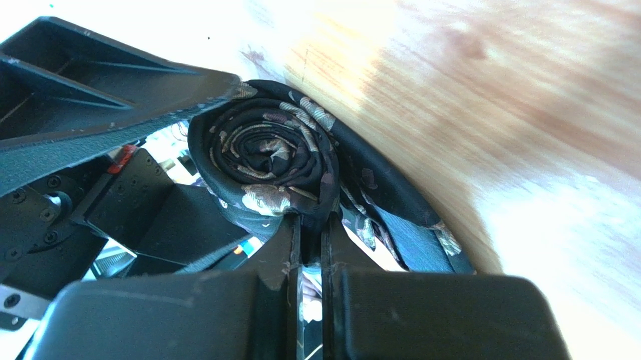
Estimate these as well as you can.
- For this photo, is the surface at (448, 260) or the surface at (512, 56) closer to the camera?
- the surface at (512, 56)
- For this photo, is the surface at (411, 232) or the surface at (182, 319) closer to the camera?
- the surface at (182, 319)
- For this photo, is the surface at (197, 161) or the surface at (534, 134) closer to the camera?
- the surface at (534, 134)
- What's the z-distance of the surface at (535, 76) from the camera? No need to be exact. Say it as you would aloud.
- six centimetres
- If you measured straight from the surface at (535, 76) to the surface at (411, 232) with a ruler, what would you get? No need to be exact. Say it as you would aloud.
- eight centimetres
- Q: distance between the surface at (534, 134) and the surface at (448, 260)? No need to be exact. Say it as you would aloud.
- seven centimetres
